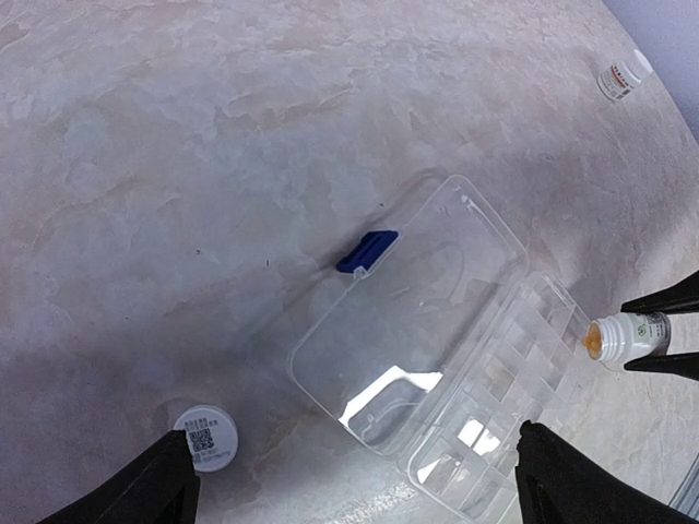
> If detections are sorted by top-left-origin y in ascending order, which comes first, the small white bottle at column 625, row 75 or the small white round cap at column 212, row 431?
the small white bottle
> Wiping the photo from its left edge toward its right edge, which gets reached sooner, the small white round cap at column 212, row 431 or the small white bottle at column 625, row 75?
the small white round cap
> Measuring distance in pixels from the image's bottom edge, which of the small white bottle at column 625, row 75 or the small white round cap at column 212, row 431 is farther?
the small white bottle
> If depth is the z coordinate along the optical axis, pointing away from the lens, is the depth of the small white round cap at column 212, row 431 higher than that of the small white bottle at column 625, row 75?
no
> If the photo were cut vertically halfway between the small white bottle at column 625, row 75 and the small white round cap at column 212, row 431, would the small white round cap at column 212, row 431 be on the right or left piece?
left
